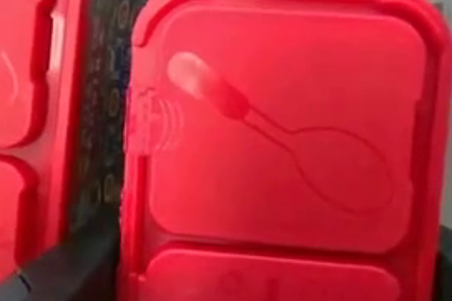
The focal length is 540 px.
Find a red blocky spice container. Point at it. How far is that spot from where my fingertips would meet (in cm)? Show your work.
Where the fingertips would meet: at (254, 233), depth ≈ 11.0 cm
Red blocky spice container: at (289, 115), depth ≈ 7.6 cm
Ahead = object depth - fingertip depth = 7.6 - 11.0 = -3.4 cm
Right of the fingertips ≈ 0.2 cm
Down from the fingertips ≈ -2.2 cm
Straight-line distance = sqrt(ahead^2 + right^2 + down^2) = sqrt((-3.4)^2 + 0.2^2 + (-2.2)^2) = 4.1 cm
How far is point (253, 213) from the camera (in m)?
0.078
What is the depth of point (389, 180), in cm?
7.6
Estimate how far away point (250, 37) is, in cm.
7.5
